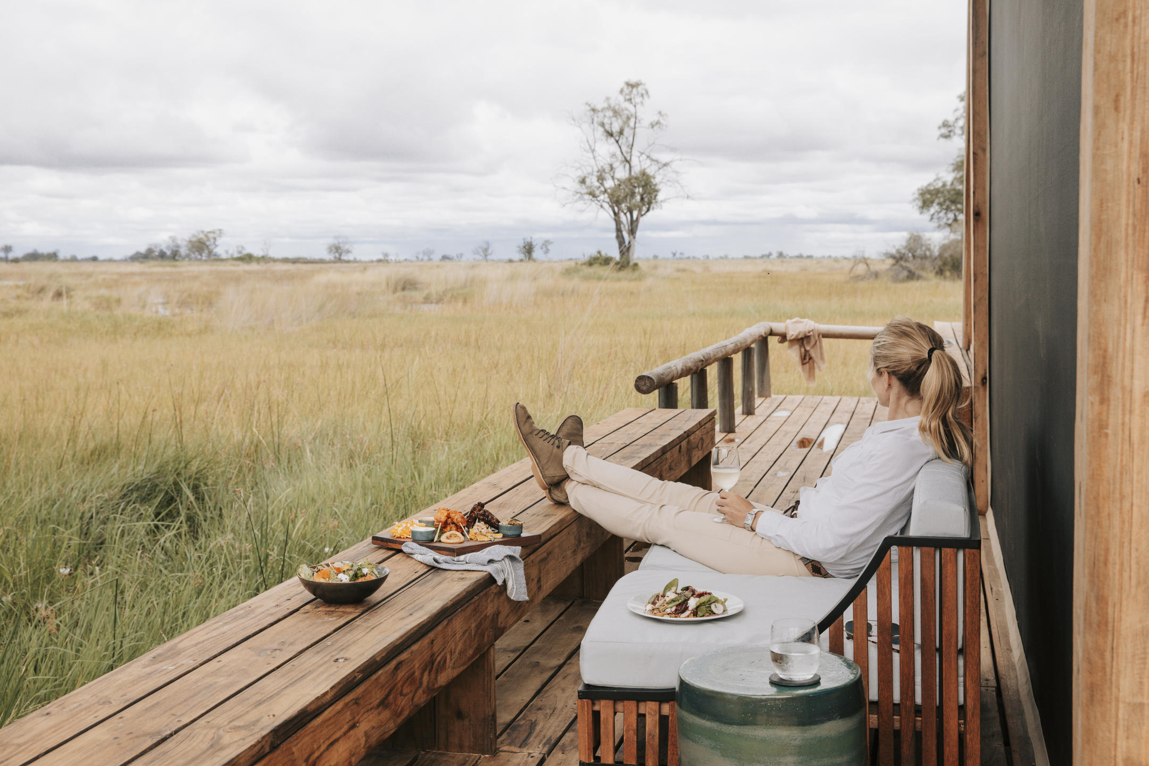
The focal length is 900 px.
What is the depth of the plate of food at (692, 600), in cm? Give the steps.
Opposite edges: (635, 595), (735, 613)
Real size ≈ 21.7 cm
Size in pixels = √((735 − 635)² + (613 − 595)²) = 102 px
Distance = focal length × real size / size in pixels = 900 × 21.7 / 102 = 191.5 cm
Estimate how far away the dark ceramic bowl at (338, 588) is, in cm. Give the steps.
Opposite edges: (300, 582), (389, 572)
Real size ≈ 17.4 cm
Size in pixels = √((389 − 300)² + (582 − 572)²) = 90 px
Distance = focal length × real size / size in pixels = 900 × 17.4 / 90 = 174.0 cm
